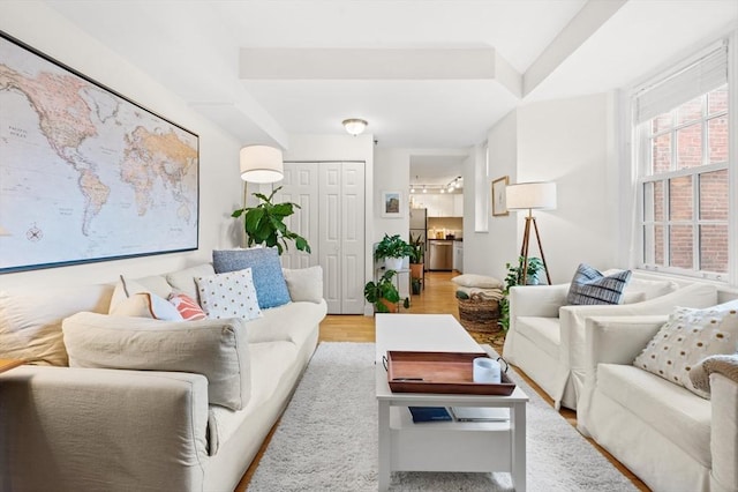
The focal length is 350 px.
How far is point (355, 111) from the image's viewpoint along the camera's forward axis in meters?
3.89

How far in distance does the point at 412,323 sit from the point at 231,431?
1.61 metres

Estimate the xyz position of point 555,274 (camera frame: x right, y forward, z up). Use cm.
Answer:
(195, 372, -30)

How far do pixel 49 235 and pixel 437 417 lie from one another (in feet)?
6.53

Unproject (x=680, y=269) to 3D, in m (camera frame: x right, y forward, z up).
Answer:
(2.42, 2.76, -0.18)

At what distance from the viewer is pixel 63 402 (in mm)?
1108

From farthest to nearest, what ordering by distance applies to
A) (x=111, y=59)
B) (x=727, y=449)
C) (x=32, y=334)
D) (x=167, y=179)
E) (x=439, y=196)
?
(x=439, y=196), (x=167, y=179), (x=111, y=59), (x=32, y=334), (x=727, y=449)

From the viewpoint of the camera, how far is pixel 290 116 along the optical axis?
4039 millimetres

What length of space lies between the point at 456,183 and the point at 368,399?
765cm

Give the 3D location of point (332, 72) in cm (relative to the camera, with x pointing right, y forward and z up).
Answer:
(-32, 310, 152)

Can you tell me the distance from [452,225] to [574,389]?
9112 millimetres

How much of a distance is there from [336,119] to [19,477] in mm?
3795

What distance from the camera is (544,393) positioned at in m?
2.41

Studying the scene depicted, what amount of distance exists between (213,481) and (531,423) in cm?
164

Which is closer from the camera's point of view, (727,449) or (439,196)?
(727,449)

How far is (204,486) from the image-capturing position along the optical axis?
1176 mm

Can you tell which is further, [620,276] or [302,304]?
[302,304]

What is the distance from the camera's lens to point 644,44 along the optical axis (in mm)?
2553

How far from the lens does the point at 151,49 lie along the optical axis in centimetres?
216

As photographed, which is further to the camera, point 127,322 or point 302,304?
point 302,304

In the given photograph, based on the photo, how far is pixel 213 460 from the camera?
49.6 inches

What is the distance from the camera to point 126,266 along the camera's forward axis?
7.37ft

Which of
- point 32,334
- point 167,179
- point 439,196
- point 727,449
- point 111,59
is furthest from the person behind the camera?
point 439,196
